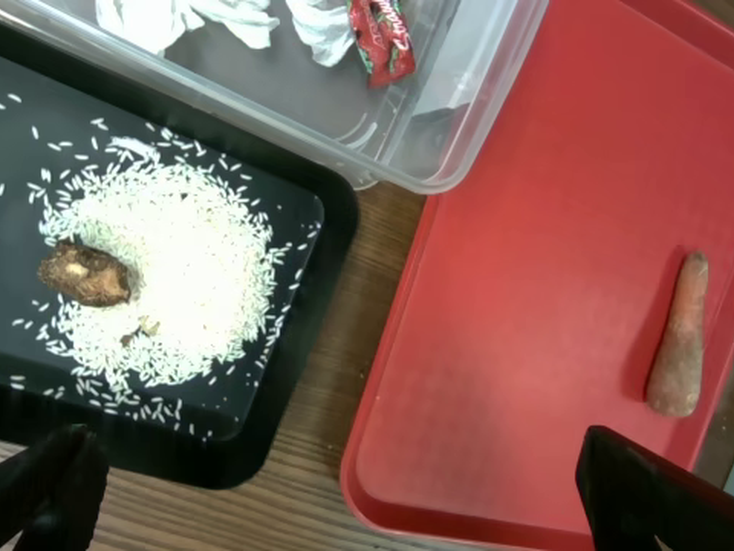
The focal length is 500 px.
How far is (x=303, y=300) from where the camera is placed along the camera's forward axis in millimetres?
303

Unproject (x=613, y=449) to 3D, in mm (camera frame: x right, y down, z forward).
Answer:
(42, 30, 86)

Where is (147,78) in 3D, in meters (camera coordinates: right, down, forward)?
(-0.102, -0.091, 0.224)

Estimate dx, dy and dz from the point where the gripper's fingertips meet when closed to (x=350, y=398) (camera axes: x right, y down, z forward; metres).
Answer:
(-0.005, 0.048, 0.235)

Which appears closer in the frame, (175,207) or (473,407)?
(175,207)

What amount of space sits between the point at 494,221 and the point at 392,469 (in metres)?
0.185

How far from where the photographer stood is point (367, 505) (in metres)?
0.335

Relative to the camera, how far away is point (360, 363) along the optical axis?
32.8cm

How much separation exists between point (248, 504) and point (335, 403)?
8.6 centimetres

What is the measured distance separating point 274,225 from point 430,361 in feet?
0.461

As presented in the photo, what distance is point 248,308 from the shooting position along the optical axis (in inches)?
11.64

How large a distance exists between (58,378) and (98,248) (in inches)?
3.03

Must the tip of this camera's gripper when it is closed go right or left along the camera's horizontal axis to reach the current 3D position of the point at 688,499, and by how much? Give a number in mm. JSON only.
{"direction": "right", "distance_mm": 49}

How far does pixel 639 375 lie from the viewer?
40.2cm

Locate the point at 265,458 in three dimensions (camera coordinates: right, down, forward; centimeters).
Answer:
(-5.9, 10.6, 28.5)

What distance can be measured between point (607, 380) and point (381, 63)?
0.294 metres

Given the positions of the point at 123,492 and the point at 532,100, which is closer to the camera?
the point at 123,492

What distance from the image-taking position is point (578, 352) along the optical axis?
38.0 cm

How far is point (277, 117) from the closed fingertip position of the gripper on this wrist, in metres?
0.140

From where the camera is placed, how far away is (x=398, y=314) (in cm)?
32.6

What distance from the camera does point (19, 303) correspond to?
0.257 m

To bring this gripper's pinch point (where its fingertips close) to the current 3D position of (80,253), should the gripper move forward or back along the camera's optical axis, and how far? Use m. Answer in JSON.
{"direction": "forward", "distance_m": 0.151}

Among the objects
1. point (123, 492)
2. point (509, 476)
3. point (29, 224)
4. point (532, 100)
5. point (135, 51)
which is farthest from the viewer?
point (509, 476)

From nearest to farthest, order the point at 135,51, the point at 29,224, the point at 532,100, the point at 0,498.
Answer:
the point at 0,498 < the point at 135,51 < the point at 29,224 < the point at 532,100

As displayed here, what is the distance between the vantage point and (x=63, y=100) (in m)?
0.251

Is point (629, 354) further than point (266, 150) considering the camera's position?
Yes

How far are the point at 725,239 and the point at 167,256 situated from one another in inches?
16.69
